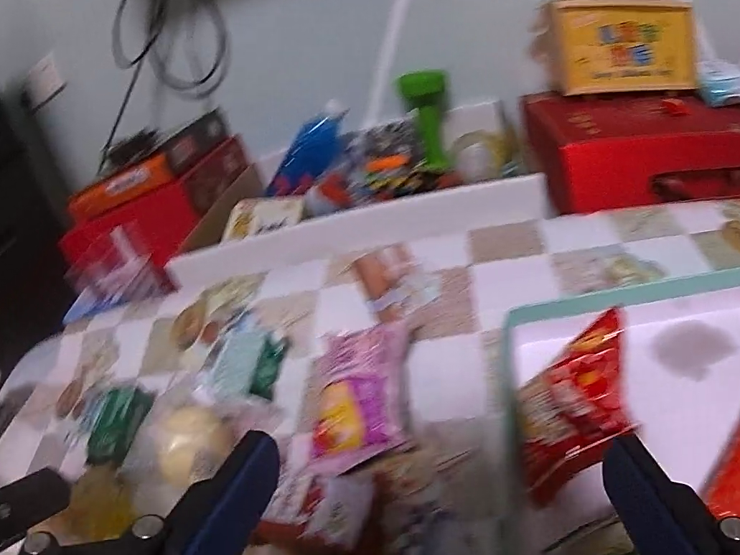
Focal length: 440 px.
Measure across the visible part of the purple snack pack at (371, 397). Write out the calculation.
Real span ≈ 4.8 cm
Endpoints: (318, 396), (404, 398)
Apparent span = √((404 − 318)² + (398 − 396)²) = 86 px
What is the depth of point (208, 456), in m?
0.222
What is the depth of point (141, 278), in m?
0.515
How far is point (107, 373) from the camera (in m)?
0.341
